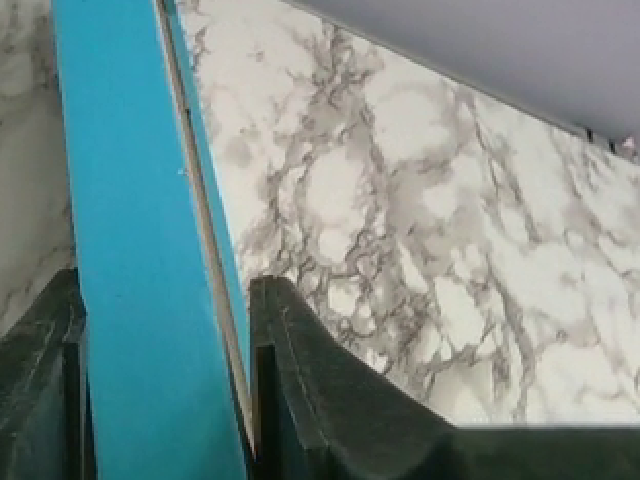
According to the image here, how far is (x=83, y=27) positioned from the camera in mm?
148

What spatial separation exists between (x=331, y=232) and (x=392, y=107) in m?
0.169

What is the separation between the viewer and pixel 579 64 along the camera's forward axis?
829 mm

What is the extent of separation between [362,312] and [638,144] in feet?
1.578

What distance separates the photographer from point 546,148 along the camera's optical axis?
2.540ft

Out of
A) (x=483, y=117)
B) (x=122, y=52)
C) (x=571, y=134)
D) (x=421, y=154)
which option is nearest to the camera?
(x=122, y=52)

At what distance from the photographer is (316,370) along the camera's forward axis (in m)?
0.099

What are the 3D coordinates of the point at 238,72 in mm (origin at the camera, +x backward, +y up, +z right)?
(-618, 130, -63)

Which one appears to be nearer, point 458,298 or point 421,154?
point 458,298

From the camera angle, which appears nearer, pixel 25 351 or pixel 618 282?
pixel 25 351

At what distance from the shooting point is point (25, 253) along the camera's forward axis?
440 mm

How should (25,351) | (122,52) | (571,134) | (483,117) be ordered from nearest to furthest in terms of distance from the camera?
(25,351) → (122,52) → (483,117) → (571,134)

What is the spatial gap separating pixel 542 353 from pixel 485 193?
144 mm

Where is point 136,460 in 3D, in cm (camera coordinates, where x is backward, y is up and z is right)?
(-10.6, -2.9, -2.4)

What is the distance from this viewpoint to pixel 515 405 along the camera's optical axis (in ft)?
1.868

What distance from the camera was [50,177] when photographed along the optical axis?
18.70 inches

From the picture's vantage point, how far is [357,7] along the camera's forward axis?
2.540ft

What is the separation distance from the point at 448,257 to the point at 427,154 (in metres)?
0.103

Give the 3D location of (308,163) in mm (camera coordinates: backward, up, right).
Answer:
(-599, 57, -9)

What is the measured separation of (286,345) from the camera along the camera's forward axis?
0.357 feet

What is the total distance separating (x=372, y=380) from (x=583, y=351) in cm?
57.7

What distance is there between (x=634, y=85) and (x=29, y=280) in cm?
66.0

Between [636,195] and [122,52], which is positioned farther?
[636,195]
